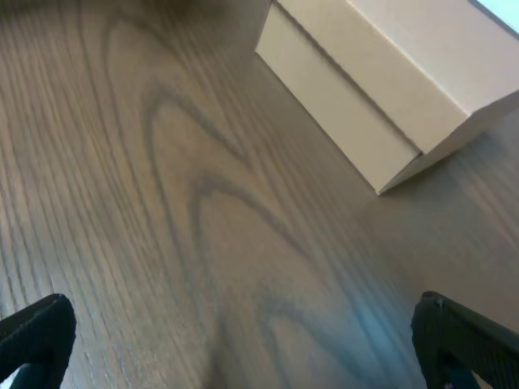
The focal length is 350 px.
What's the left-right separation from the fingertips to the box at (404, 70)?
right 10.9 cm

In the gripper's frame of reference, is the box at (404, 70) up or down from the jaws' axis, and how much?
up 4.9 cm

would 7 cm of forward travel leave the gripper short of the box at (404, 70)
yes

